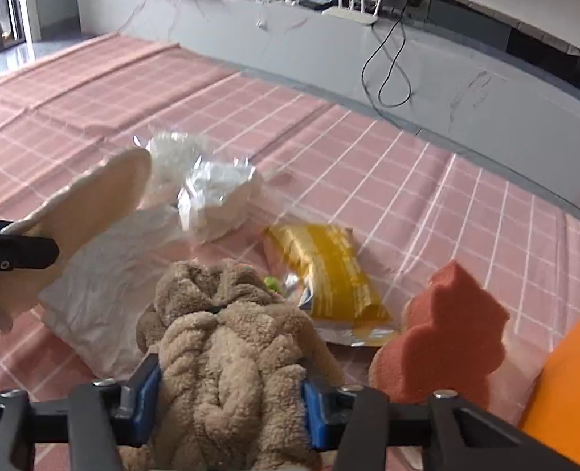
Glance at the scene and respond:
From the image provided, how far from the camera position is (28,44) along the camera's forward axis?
6.836 feet

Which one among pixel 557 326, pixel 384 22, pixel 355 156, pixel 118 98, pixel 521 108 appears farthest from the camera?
pixel 384 22

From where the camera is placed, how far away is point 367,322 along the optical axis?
0.28 metres

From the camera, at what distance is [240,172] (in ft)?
1.12

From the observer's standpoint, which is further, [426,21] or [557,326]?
[426,21]

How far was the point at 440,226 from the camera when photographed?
0.41 m

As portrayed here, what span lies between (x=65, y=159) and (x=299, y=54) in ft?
4.50

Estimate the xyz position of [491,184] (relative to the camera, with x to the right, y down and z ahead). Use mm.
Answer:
(253, -66, 489)

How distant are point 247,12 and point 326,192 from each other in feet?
4.88

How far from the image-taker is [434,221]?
414 mm

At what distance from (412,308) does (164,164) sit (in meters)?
0.23

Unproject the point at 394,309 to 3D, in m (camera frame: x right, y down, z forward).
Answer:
(0.082, 0.056, 0.324)

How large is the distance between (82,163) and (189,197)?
18.2 centimetres

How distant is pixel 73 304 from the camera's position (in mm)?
241

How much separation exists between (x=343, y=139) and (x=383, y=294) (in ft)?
0.80

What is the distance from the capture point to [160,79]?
24.13 inches

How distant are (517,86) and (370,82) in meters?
0.55

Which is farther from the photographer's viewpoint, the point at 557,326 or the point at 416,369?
the point at 557,326

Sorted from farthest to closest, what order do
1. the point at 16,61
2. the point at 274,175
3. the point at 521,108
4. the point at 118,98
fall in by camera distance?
1. the point at 16,61
2. the point at 521,108
3. the point at 118,98
4. the point at 274,175

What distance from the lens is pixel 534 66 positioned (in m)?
1.38

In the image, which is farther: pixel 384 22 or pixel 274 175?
pixel 384 22

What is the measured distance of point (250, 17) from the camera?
161.1cm

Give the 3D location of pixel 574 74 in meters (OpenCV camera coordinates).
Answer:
(1.106, -0.622, 1.281)
